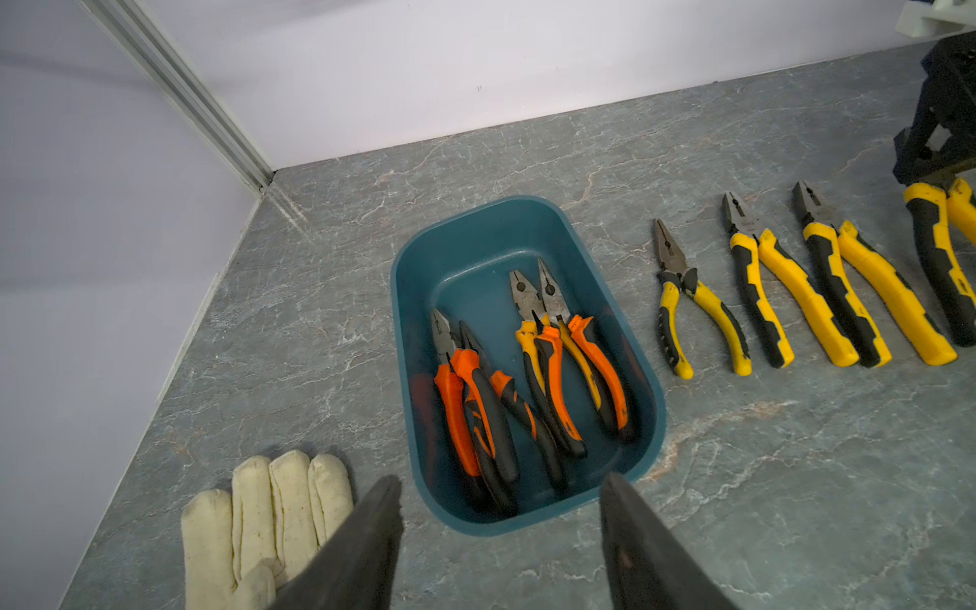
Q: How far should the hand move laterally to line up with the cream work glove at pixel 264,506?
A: left: 18cm
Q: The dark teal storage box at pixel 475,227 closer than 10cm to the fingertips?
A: no
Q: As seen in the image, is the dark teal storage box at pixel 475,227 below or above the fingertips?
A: above
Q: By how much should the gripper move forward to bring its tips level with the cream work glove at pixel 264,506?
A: 11cm
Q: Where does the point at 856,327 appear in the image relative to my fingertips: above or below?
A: above
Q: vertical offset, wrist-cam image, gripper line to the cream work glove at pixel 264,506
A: down: 18cm
